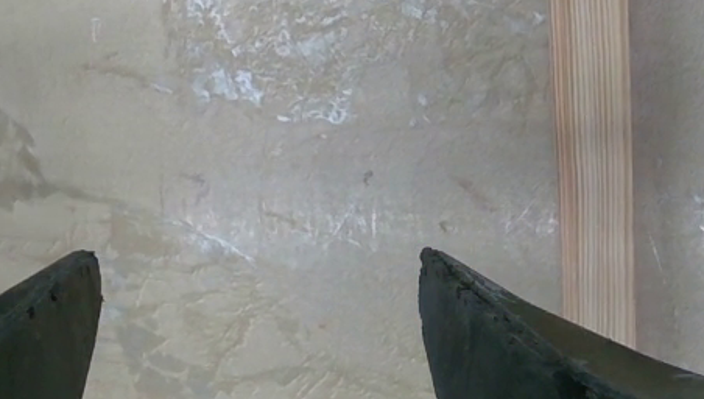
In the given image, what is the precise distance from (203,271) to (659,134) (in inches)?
6.76

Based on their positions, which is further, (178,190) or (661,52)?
(178,190)

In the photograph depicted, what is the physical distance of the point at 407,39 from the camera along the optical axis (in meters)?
0.215

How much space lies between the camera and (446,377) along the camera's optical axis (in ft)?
0.428

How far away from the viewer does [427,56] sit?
21.5cm

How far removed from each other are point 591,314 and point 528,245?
1.10 inches

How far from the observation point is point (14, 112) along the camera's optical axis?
0.939 ft

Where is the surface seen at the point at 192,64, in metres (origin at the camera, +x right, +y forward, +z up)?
(-0.060, 0.245, 0.050)

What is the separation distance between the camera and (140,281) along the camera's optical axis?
0.950 ft

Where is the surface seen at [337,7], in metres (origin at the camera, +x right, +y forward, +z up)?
(-0.005, 0.219, 0.063)

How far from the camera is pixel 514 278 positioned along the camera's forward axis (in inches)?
9.01

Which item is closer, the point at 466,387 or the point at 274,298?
the point at 466,387

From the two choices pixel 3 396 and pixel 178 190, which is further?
pixel 178 190

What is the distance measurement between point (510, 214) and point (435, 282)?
0.093m

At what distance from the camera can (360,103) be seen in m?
0.227

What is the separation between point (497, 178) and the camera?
22.0 centimetres

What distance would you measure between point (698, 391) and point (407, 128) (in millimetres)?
154

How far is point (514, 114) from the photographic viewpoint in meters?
0.211

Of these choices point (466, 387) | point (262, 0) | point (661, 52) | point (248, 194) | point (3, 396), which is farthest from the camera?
point (248, 194)

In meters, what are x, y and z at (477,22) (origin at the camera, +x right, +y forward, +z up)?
(0.037, 0.206, 0.053)

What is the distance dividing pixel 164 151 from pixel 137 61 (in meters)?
0.037

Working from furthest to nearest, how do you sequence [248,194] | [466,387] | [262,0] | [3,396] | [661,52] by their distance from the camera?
1. [248,194]
2. [262,0]
3. [661,52]
4. [466,387]
5. [3,396]

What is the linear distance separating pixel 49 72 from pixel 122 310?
0.364 ft
